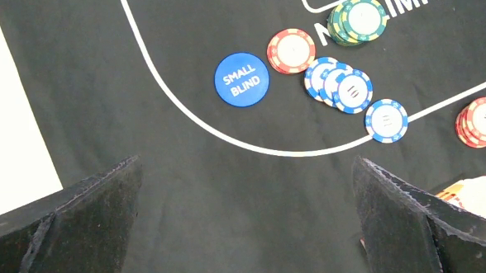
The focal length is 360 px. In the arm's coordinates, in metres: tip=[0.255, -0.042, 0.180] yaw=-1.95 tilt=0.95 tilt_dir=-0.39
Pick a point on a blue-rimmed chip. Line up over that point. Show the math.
Blue-rimmed chip: at (385, 115)
Going straight down, the gripper lands at: (249, 154)
Gap right in the image ~ 0.123 m
Gap up in the image ~ 0.035 m
Image right, in the arm's axes = (cos(yaw), sin(yaw)) = (cos(-1.95), sin(-1.95)) = (-0.370, -0.929)
Image up, in the arm's axes = (-sin(yaw), cos(yaw)) = (0.929, -0.370)
Move = gap right * image right + gap up * image up = 0.123 * (-0.370, -0.929) + 0.035 * (0.929, -0.370) = (-0.013, -0.127) m
Target = tip + move = (0.255, -0.042) + (-0.013, -0.127) = (0.242, -0.169) m
Length of the move = sqrt((-0.013)**2 + (-0.127)**2) = 0.128 m
Lined up already (within 0.02 m)? 0.128 >= 0.02, so no
